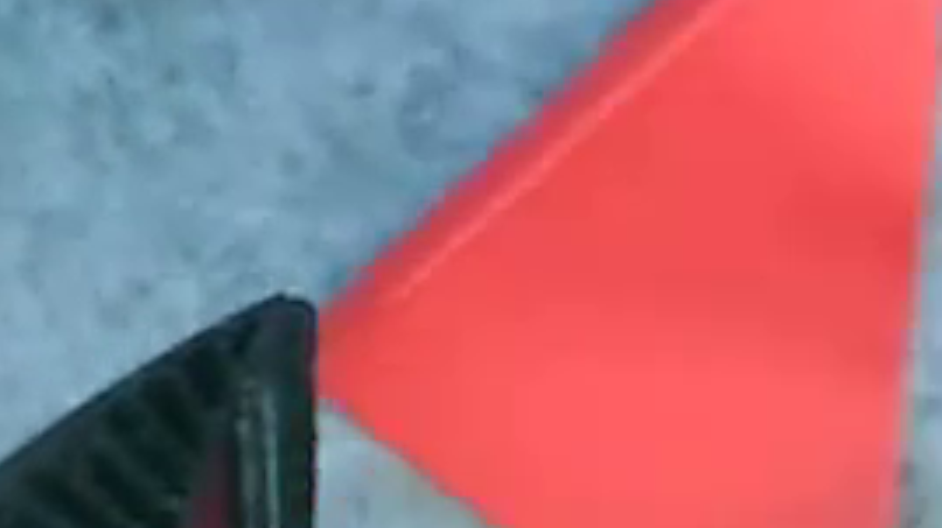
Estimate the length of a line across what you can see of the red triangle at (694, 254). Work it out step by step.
Real size ≈ 3.9 cm
Edges: (422, 227), (910, 276)
Apparent size = √((910 - 422)² + (276 - 227)²) = 490 px
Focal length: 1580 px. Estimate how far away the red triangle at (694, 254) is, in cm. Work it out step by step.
Depth = focal length · real size / apparent size = 1580 · 3.9 / 490 = 12.6 cm
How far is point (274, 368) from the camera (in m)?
0.109
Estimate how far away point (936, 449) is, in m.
0.139
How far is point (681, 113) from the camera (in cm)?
11.8
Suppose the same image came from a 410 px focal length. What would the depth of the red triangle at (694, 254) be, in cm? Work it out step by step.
Depth = focal length · real size / apparent size = 410 · 3.9 / 490 = 3.3 cm
